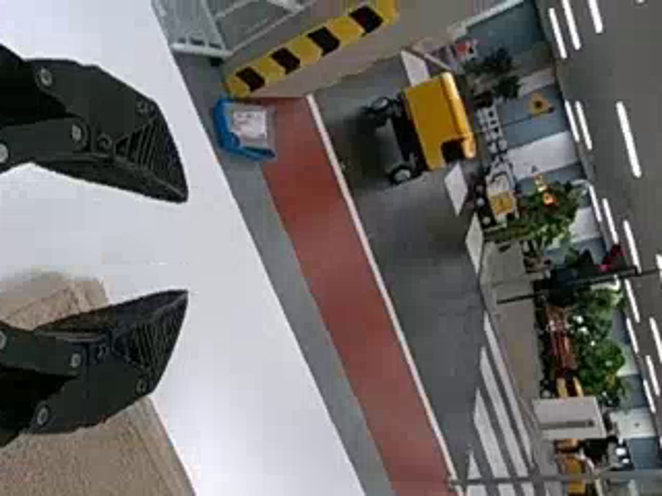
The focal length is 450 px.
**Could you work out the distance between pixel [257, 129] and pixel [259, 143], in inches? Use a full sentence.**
In the real scene, pixel [257, 129] and pixel [259, 143] are separated by 2.4 in, point to point.

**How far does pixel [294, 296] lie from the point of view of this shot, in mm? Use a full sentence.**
Measured from the camera, pixel [294, 296] is 2111 mm away.

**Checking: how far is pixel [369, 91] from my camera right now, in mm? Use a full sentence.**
Pixel [369, 91] lies at roughly 4164 mm from the camera.

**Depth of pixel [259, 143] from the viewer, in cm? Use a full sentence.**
Relative to the camera, pixel [259, 143] sits at a depth of 190.5 cm.

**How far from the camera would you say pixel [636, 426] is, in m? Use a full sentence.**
Along the camera's viewing axis, pixel [636, 426] is 12.447 m out.

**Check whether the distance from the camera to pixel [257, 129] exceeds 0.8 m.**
yes

